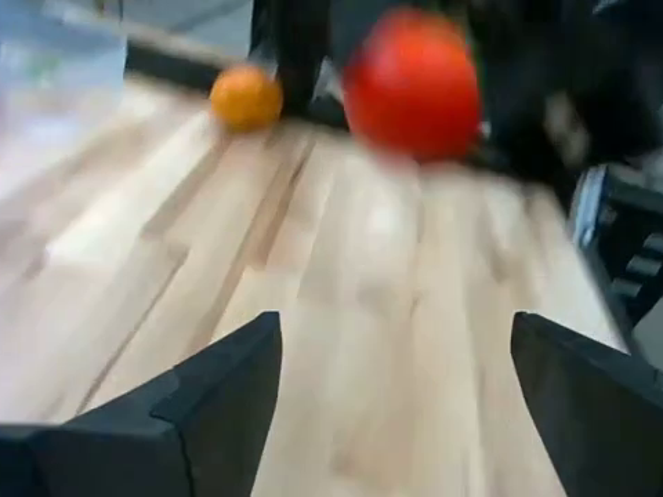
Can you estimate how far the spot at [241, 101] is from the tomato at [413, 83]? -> Roughly 427 millimetres.
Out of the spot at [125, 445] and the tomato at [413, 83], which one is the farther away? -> I think the tomato at [413, 83].
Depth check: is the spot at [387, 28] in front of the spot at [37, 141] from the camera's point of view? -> yep
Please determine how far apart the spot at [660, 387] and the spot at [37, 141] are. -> 491 millimetres or so.
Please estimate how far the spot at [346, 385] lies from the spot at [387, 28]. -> Best guess: 227 millimetres.
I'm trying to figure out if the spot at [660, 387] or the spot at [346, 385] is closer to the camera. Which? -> The nearer one is the spot at [660, 387].
